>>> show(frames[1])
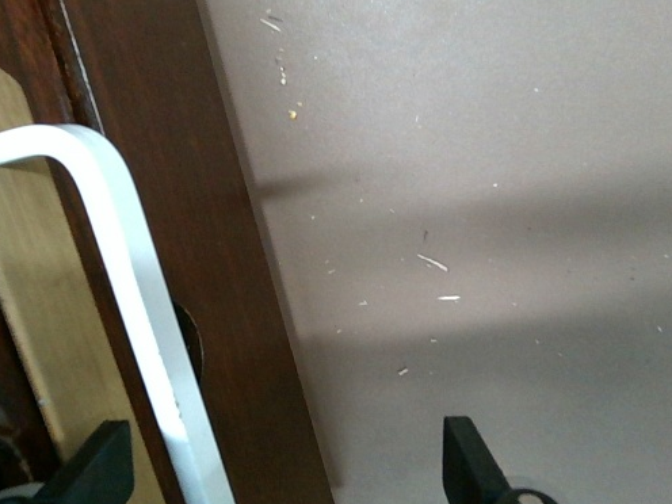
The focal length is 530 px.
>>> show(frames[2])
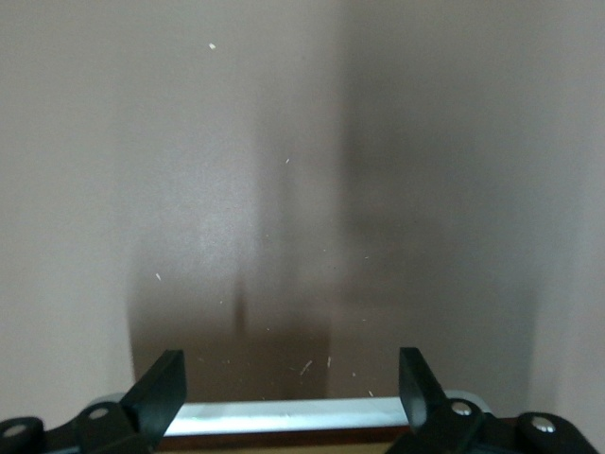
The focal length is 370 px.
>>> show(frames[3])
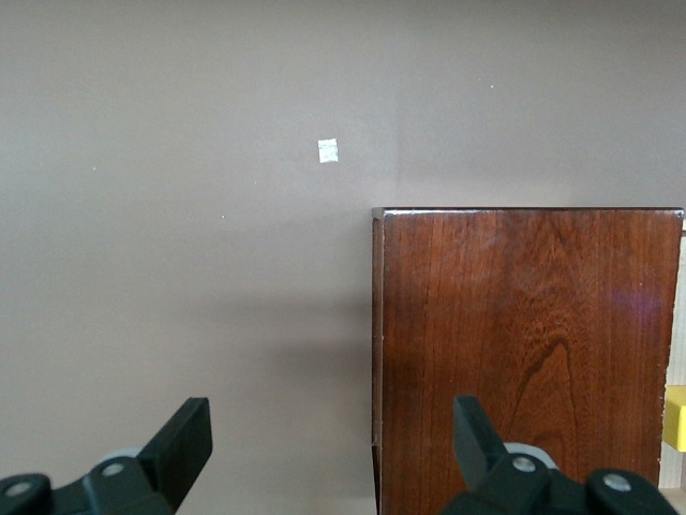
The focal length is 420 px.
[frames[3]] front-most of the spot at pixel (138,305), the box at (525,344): the box at (525,344)
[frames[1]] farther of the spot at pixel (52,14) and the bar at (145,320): the spot at pixel (52,14)
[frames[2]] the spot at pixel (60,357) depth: 31.9 cm
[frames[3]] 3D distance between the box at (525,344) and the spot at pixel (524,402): 5.5 cm
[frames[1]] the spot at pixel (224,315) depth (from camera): 22.9 cm
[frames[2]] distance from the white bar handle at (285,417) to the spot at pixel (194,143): 21.3 cm
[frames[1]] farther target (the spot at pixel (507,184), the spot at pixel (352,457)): the spot at pixel (352,457)
